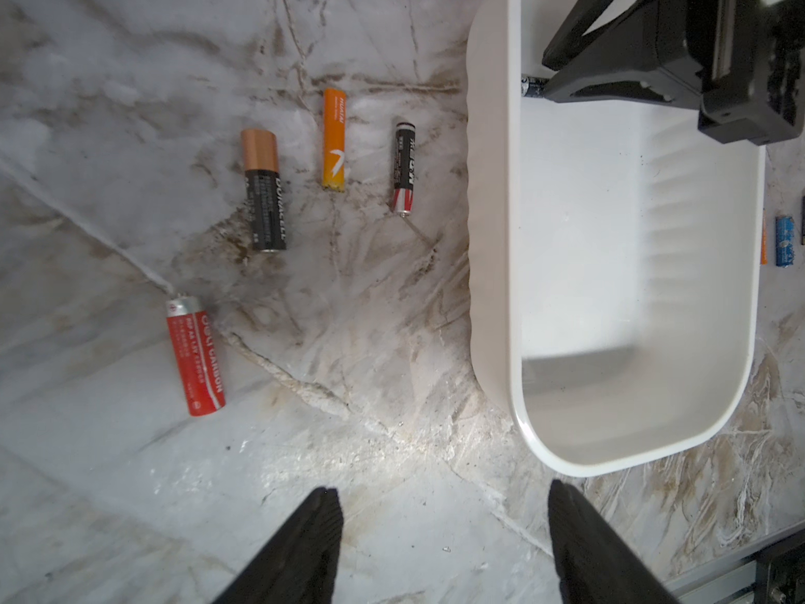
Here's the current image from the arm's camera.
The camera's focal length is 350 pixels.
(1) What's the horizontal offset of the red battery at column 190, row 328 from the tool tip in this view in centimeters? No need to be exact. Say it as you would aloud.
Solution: eleven centimetres left
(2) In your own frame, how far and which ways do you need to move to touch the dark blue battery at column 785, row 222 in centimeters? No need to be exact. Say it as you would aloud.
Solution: thirty centimetres right, one centimetre up, twenty-four centimetres forward
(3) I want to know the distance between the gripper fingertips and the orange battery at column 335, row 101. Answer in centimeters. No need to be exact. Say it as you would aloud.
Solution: sixteen centimetres
